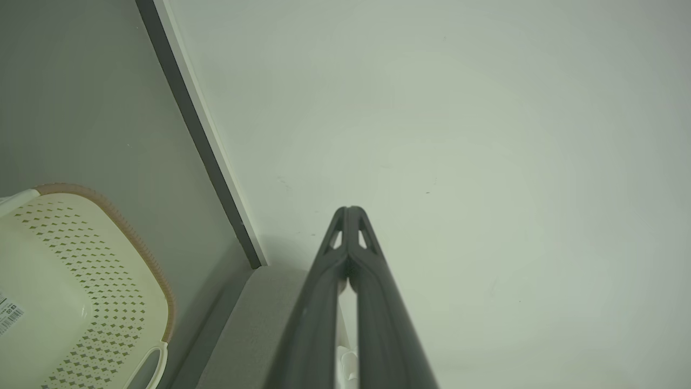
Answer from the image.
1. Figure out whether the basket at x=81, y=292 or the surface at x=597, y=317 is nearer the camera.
The basket at x=81, y=292
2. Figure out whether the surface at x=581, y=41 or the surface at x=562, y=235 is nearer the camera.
The surface at x=581, y=41
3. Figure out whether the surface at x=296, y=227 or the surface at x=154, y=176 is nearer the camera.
The surface at x=154, y=176
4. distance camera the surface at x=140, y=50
0.535 metres
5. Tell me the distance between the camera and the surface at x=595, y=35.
0.487 metres
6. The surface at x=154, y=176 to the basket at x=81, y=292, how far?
0.270 metres
